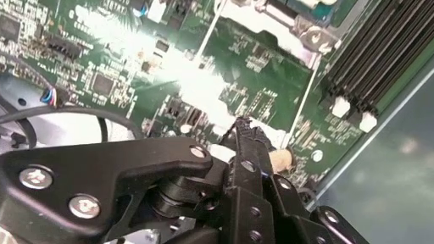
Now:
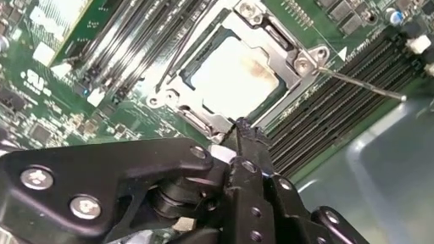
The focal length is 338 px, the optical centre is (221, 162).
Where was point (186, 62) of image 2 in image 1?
out of view
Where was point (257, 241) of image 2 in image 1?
on the gripper
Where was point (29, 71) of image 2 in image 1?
[77, 8]
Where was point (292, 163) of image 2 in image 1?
[403, 51]
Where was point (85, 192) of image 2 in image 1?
on the gripper
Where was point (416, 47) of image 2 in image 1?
out of view
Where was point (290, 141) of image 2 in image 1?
[398, 21]
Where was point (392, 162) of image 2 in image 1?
out of view
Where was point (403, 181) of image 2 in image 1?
out of view
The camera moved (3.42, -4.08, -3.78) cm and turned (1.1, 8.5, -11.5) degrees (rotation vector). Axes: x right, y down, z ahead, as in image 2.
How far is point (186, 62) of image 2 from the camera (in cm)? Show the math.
Same point in image 1: out of view, so can't triangulate
Estimated depth ≈ 20.1 cm
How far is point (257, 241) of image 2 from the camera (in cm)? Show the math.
Same point in image 1: it moves with the camera, so can't triangulate
Estimated depth ≈ 8.4 cm
